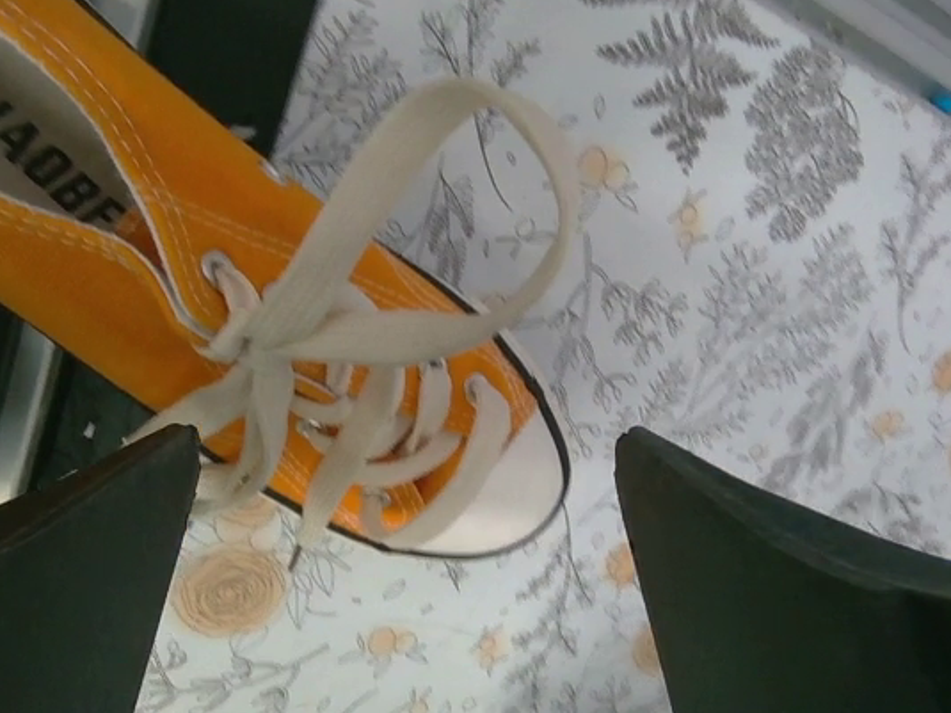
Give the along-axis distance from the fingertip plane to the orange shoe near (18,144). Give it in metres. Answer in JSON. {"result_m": 0.055}
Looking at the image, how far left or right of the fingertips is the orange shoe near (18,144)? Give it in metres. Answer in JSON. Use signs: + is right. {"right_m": -0.086}
